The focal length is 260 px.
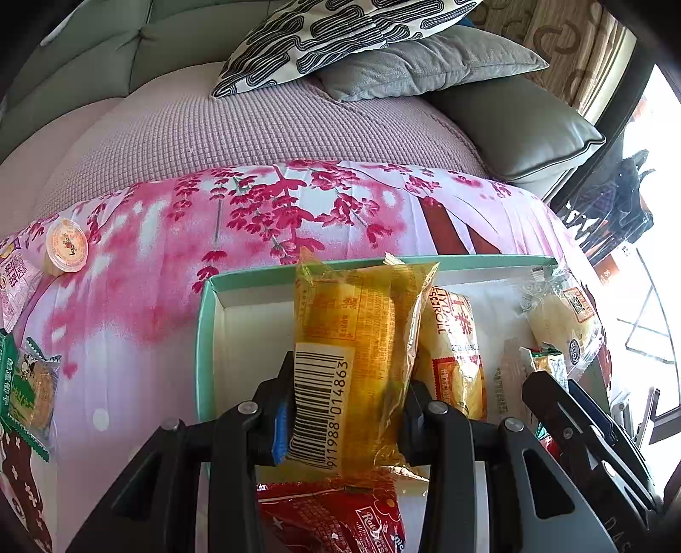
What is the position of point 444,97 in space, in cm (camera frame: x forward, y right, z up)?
(34.4, 18.8, 35.0)

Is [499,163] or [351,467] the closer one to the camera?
[351,467]

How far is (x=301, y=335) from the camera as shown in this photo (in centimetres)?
9.3

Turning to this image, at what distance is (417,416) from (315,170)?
0.204m

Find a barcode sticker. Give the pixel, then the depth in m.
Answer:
(317,404), 0.086 m

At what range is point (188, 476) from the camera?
0.175ft

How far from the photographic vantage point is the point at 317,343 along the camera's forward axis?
0.294 feet

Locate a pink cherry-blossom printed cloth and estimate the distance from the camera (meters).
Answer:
(264, 221), 0.172 meters

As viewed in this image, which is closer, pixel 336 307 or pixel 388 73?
pixel 336 307

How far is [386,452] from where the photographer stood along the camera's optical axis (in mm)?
82

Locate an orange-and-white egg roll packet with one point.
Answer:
[451, 340]

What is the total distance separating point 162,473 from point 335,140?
0.972 feet

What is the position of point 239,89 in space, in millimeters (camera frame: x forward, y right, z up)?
(247, -131, 268)

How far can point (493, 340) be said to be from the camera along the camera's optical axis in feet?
0.532

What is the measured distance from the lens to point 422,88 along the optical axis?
297mm

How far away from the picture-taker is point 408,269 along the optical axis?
0.108 m

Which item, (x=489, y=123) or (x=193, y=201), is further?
(x=489, y=123)

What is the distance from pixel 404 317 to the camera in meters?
0.096

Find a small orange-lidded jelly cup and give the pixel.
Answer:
(66, 249)

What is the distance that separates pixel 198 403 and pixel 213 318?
0.044 metres

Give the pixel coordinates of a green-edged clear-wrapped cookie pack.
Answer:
[32, 391]

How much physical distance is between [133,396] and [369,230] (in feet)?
0.624
